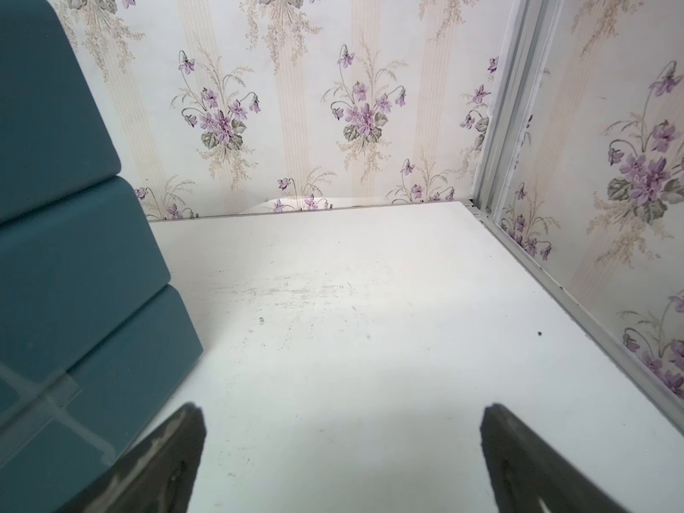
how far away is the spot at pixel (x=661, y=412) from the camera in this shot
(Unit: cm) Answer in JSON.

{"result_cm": 21.2}

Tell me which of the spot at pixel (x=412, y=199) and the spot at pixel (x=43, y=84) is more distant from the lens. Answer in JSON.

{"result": "spot at pixel (x=412, y=199)"}

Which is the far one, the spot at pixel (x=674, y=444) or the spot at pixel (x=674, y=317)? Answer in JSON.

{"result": "spot at pixel (x=674, y=317)"}

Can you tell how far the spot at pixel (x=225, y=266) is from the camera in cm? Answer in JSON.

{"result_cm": 34.7}

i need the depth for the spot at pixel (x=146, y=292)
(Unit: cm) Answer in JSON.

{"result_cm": 18.2}

